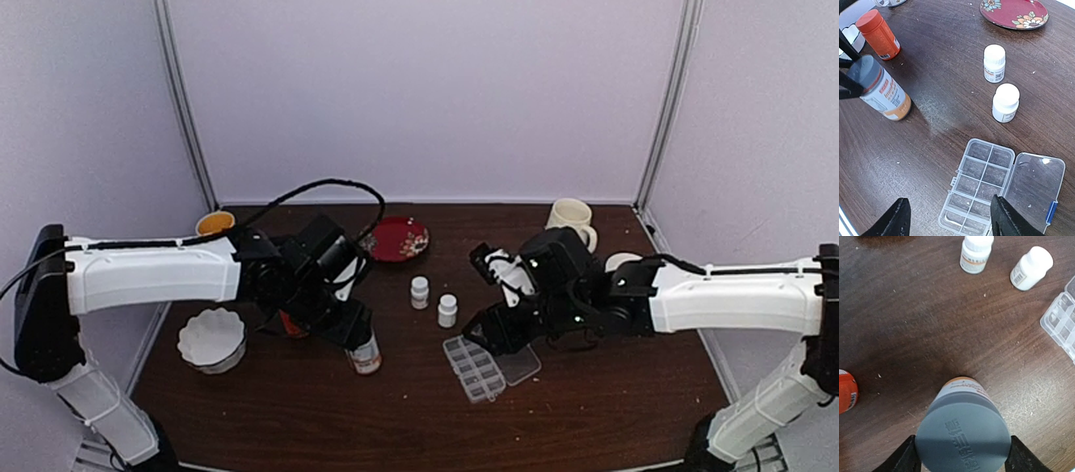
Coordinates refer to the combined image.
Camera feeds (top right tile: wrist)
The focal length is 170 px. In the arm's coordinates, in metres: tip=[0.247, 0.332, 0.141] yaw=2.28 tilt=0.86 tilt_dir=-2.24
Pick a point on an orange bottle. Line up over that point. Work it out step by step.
Orange bottle: at (879, 33)
Spot straight below the gripper: (971, 195)
Gap right in the image ≈ -0.140 m
Gap up in the image ≈ 0.268 m
Image right, in the arm's axes = (cos(yaw), sin(yaw)) = (cos(2.28), sin(2.28)) = (-0.651, 0.759)
Image up, in the arm's axes = (-sin(yaw), cos(yaw)) = (-0.759, -0.651)
Move = gap right × image right + gap up × image up = -0.140 × (-0.651, 0.759) + 0.268 × (-0.759, -0.651) = (-0.112, -0.281) m
New position = tip + move = (0.247, 0.332) + (-0.112, -0.281) = (0.135, 0.051) m
Distance to move = √((-0.112)² + (-0.281)²) = 0.302 m
Already lined up (within 0.02 m)? 0.302 ≥ 0.02, so no
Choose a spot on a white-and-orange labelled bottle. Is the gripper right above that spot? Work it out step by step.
White-and-orange labelled bottle: at (881, 91)
Spot straight below the gripper: (971, 195)
Gap right in the image ≈ -0.098 m
Gap up in the image ≈ 0.128 m
Image right, in the arm's axes = (cos(yaw), sin(yaw)) = (cos(2.28), sin(2.28)) = (-0.651, 0.759)
Image up, in the arm's axes = (-sin(yaw), cos(yaw)) = (-0.759, -0.651)
Move = gap right × image right + gap up × image up = -0.098 × (-0.651, 0.759) + 0.128 × (-0.759, -0.651) = (-0.033, -0.158) m
New position = tip + move = (0.247, 0.332) + (-0.033, -0.158) = (0.214, 0.174) m
Distance to move = √((-0.033)² + (-0.158)²) = 0.161 m
Lined up (within 0.02 m)? 0.161 ≥ 0.02, so no
